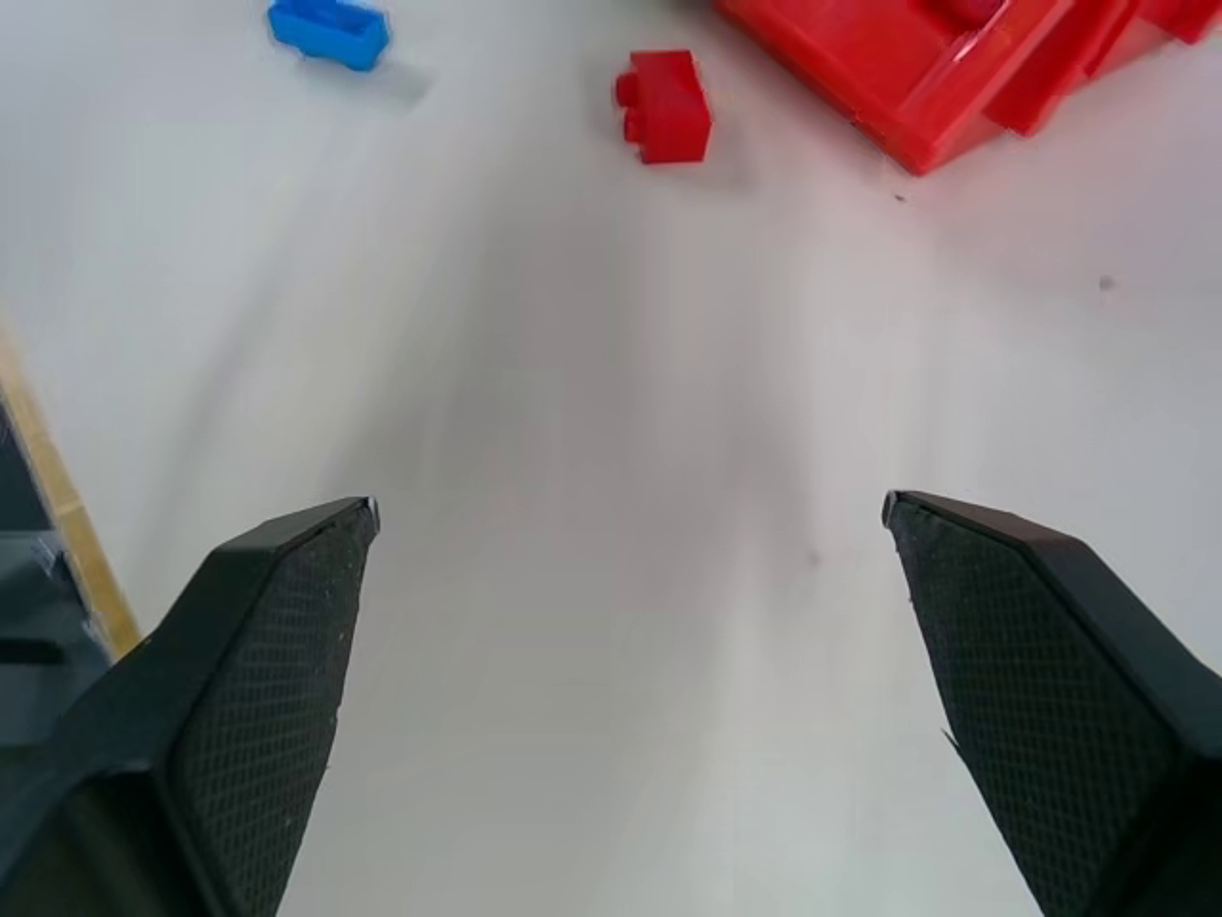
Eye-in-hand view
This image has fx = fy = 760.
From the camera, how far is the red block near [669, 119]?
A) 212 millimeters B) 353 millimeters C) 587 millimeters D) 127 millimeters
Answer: A
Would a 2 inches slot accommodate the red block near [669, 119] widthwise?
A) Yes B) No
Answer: A
